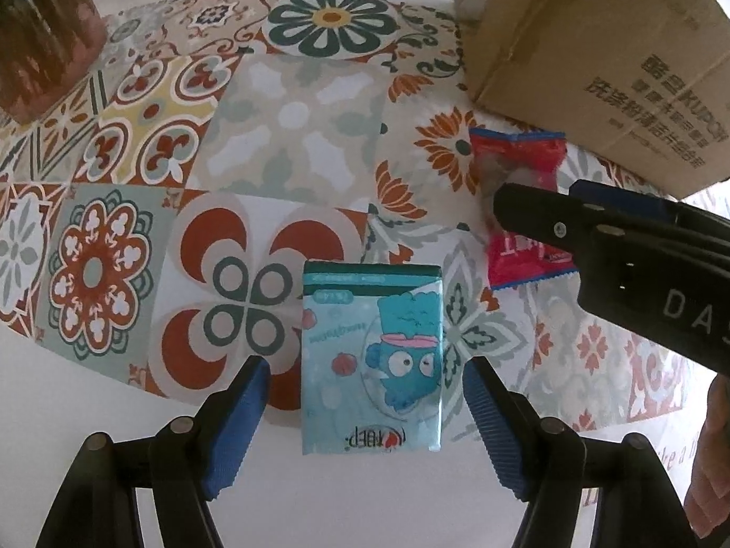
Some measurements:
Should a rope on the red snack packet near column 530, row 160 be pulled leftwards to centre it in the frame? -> Yes
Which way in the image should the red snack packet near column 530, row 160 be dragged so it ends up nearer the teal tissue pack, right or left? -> Left
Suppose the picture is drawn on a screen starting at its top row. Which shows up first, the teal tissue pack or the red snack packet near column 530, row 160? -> The red snack packet
